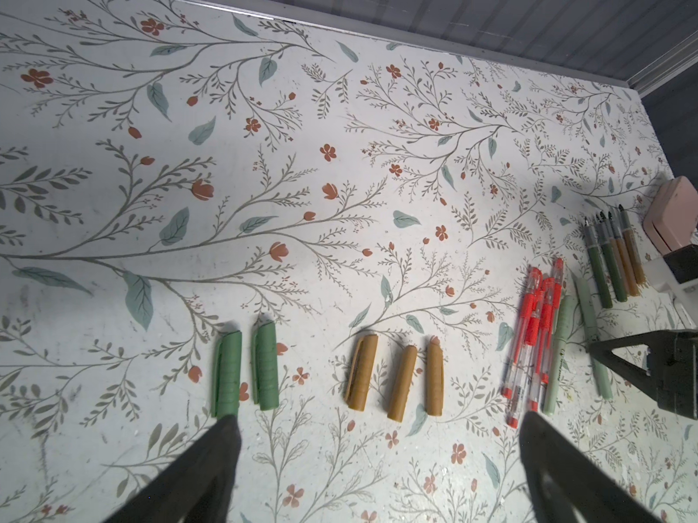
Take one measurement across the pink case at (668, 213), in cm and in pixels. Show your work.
True size ≈ 8.4 cm
Opposite edges: (650, 207), (696, 224)
Size in the image = √((696 − 650)² + (224 − 207)²) = 49 px
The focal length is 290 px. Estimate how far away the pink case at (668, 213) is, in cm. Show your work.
Distance from the camera = focal length × true size ÷ size in the image = 290 × 8.4 ÷ 49 = 49.7 cm
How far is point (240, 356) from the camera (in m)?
0.210
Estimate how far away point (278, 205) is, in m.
0.257
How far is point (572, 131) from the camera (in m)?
0.475
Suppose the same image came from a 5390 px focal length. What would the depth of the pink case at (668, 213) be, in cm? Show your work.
Distance from the camera = focal length × true size ÷ size in the image = 5390 × 8.4 ÷ 49 = 924.0 cm
